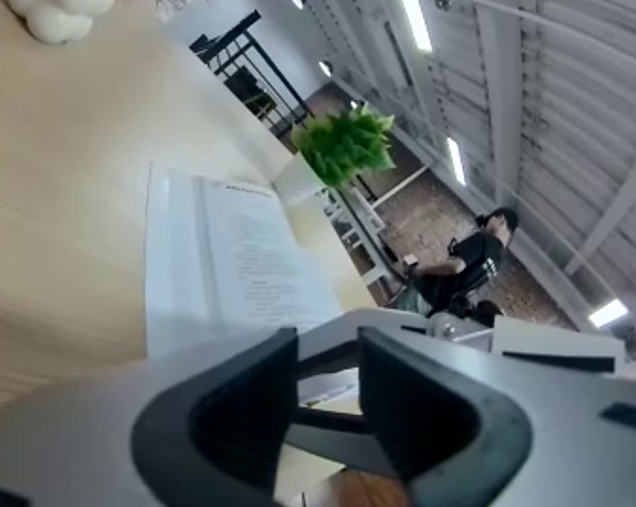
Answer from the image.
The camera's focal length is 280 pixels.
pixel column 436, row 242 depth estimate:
421.9 cm
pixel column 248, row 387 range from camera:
8.3 cm
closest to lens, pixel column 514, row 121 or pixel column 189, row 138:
pixel column 189, row 138
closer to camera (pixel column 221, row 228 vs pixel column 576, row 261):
pixel column 221, row 228
